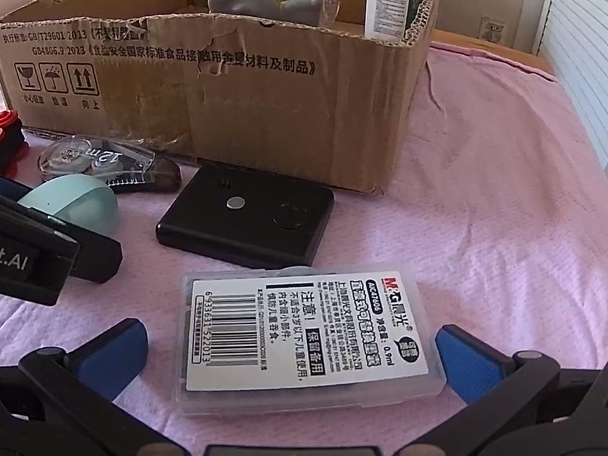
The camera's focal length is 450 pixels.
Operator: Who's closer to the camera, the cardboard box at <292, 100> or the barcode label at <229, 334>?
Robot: barcode label
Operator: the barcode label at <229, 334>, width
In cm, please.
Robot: 1.8
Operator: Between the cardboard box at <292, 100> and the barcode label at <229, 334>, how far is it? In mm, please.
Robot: 100
